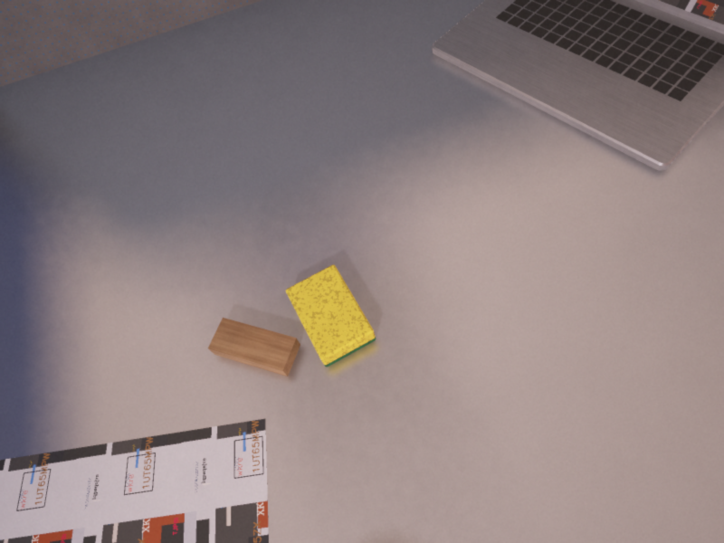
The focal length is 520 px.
Compute the depth of the laptop @ (603, 65) in camera coordinates.
around 64.5 cm
Compute the depth of the block @ (254, 346) in camera coordinates.
around 52.1 cm
Compute the depth of the spot at pixel (216, 522) in camera coordinates.
around 46.4 cm
